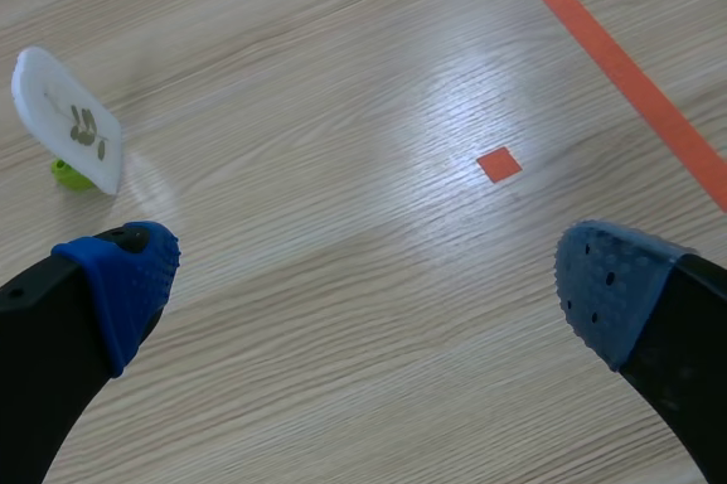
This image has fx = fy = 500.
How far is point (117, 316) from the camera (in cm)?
9.2
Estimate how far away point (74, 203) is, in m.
0.357
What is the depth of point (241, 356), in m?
0.293
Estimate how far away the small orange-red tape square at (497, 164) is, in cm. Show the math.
True span ≈ 1.9 cm
Opposite edges: (485, 171), (512, 157)
Span in the image = √((512 - 485)² + (171 - 157)²) = 30 px
Distance = focal length · true span / span in the image = 500 · 1.9 / 30 = 31.7 cm
